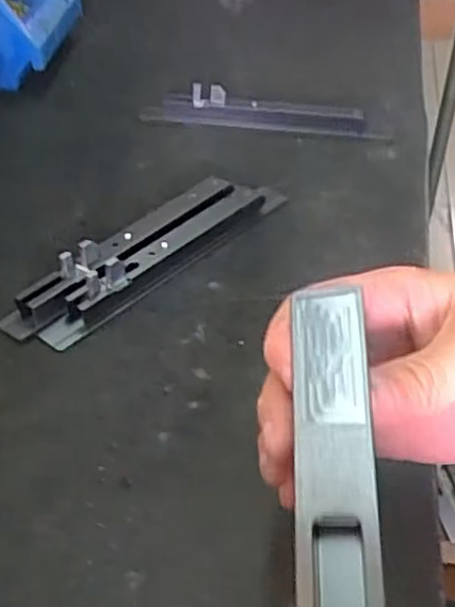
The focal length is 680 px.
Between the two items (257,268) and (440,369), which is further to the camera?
(257,268)

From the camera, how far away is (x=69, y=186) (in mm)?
531

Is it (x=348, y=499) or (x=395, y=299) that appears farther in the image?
(x=395, y=299)

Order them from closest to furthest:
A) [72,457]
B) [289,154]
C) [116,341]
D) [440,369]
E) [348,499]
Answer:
[348,499], [440,369], [72,457], [116,341], [289,154]

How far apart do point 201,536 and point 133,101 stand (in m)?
0.45

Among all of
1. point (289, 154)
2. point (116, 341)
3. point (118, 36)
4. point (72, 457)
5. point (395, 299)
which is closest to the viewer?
point (395, 299)

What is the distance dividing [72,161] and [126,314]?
0.20 meters

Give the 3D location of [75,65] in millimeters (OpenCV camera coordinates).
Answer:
(-147, -226, 672)

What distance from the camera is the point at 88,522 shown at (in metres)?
0.31

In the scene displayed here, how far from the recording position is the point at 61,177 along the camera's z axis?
545 mm

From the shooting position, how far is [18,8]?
0.70 meters

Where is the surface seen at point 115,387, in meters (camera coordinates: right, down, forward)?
(-0.062, 0.047, 0.375)

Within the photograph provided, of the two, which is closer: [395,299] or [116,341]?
[395,299]

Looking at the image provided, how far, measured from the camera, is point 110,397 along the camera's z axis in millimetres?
370

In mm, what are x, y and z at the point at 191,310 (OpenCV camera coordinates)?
(-23, 5, 424)

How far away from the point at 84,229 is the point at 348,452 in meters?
0.32

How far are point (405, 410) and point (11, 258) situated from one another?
310 mm

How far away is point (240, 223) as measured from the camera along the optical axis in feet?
1.60

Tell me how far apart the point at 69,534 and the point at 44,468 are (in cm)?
4.2

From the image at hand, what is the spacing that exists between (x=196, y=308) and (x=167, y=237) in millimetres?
58

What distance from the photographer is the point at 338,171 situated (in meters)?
0.56

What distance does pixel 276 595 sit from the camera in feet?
0.94

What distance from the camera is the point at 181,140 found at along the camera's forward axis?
1.934ft
